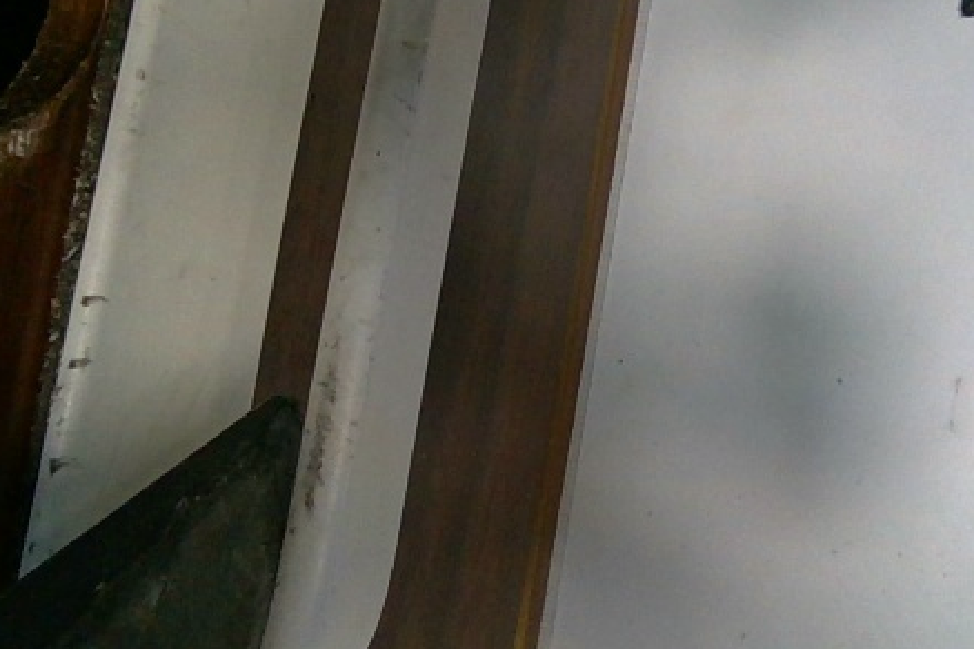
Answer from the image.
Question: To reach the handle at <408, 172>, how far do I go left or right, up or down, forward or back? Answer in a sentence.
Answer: Move the gripper 0.027 meters to the left, 0.032 meters up and 0.008 meters forward.

